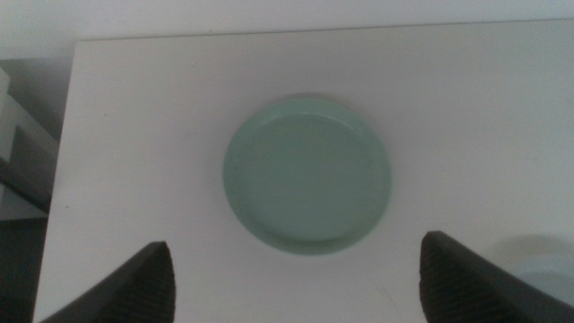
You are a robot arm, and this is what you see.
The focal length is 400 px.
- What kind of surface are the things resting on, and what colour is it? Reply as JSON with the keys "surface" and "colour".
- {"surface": "table", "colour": "white"}
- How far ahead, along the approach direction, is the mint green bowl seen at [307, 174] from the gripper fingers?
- 12.6 inches
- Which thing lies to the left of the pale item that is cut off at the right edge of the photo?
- the green dish
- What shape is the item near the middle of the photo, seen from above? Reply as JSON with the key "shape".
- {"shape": "round"}
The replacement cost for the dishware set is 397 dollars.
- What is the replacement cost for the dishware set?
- 397 dollars
